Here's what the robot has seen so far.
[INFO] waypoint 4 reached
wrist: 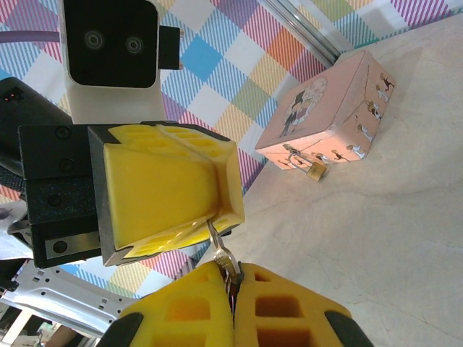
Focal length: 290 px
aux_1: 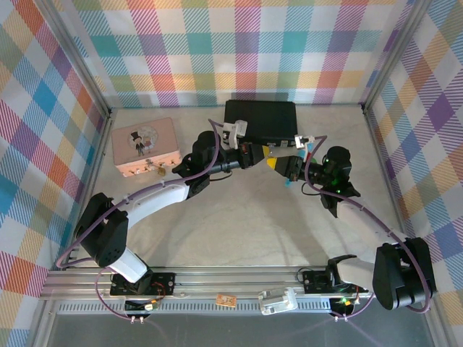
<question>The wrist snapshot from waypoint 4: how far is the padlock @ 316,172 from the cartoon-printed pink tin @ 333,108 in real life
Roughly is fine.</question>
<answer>12 cm</answer>
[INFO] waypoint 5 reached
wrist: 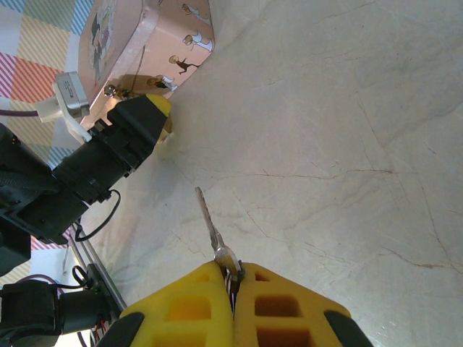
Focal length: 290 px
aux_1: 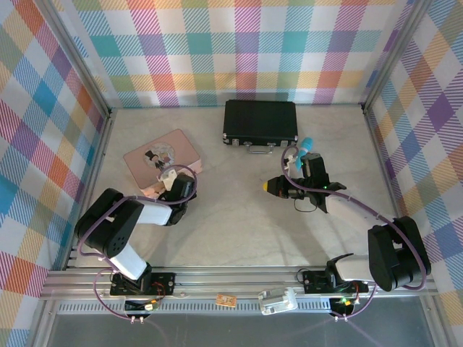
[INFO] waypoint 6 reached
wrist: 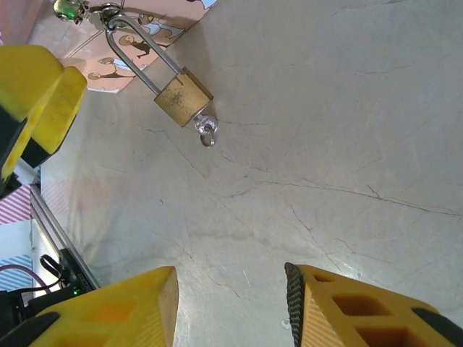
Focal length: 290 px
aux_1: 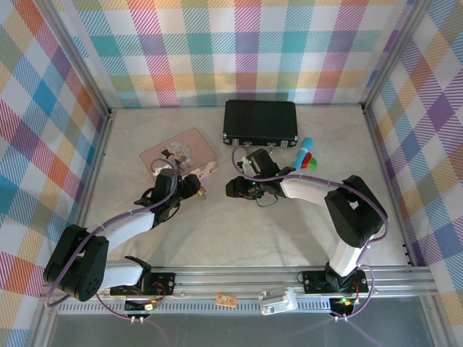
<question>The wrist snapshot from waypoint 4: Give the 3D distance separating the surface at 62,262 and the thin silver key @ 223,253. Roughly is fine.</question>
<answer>9 cm</answer>
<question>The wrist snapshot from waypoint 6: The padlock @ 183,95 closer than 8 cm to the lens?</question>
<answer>no</answer>
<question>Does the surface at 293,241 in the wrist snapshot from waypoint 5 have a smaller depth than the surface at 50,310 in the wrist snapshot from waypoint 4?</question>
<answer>yes</answer>
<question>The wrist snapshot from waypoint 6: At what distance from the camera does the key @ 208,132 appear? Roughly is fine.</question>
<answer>20 cm</answer>
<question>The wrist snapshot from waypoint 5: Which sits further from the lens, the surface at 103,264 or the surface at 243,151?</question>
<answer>the surface at 103,264</answer>
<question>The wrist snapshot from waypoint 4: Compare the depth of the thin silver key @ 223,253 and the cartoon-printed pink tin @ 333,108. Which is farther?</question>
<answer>the cartoon-printed pink tin</answer>
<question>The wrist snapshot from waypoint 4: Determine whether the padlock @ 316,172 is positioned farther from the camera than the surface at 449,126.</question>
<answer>yes</answer>
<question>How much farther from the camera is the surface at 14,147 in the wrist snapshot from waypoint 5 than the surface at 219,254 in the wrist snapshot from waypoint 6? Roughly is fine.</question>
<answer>4 cm</answer>
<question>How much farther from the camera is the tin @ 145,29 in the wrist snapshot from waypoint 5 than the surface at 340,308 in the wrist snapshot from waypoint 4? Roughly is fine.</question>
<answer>21 cm</answer>
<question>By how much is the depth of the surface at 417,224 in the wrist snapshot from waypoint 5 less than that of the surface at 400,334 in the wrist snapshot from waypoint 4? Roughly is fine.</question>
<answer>13 cm</answer>
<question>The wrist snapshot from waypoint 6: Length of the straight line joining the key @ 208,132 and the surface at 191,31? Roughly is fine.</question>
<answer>7 cm</answer>
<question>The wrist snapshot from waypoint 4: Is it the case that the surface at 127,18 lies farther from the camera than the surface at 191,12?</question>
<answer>no</answer>
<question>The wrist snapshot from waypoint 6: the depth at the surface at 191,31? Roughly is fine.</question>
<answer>20 cm</answer>
